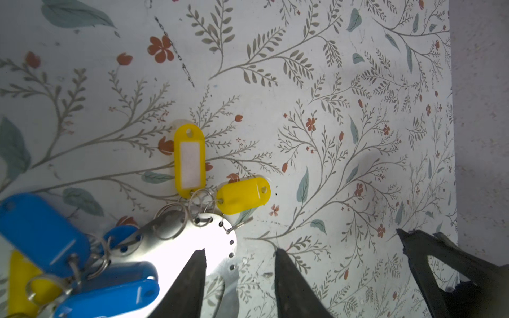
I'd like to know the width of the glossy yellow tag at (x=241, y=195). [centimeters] 2.3
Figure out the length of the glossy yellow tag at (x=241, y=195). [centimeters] 4.6
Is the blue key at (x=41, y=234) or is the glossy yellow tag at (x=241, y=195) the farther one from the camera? glossy yellow tag
